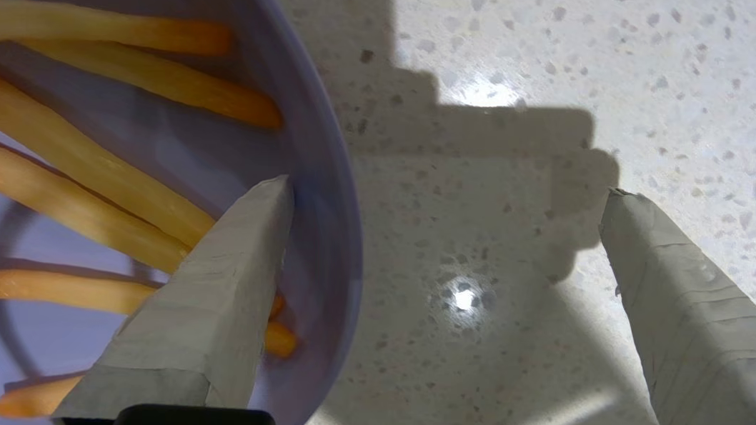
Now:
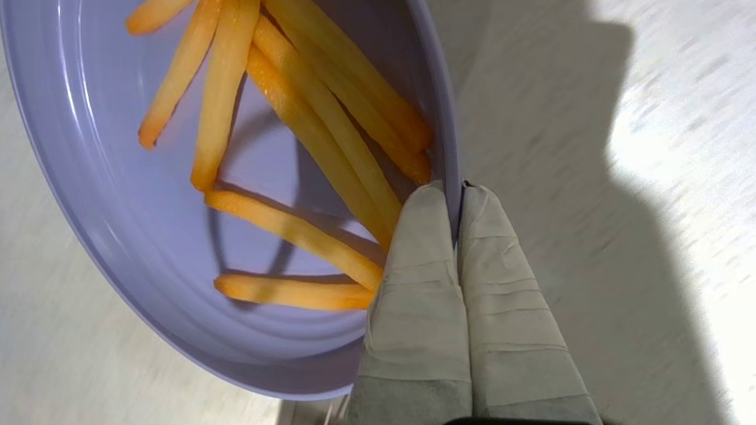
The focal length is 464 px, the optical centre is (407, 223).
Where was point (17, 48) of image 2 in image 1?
out of view
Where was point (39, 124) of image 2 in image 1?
out of view
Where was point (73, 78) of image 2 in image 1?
out of view
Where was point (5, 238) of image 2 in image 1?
out of view
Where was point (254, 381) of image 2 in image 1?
out of view
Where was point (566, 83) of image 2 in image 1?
[406, 264]
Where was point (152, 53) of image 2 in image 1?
out of view
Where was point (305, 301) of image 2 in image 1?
out of view
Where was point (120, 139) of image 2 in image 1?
out of view
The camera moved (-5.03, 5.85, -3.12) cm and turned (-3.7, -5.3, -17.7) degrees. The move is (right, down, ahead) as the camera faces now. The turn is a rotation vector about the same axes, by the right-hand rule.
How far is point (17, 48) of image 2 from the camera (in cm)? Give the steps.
Same point in image 1: out of view, so can't triangulate
Estimated depth ≈ 18.3 cm
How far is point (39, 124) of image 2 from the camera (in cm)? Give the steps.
Same point in image 1: out of view, so can't triangulate
Estimated depth ≈ 19.5 cm
